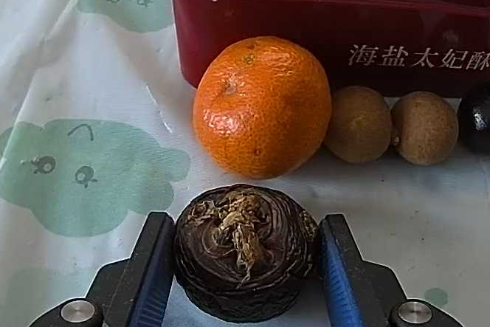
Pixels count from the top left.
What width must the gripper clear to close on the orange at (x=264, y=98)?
3.8 cm
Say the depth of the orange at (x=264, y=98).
12.0 cm
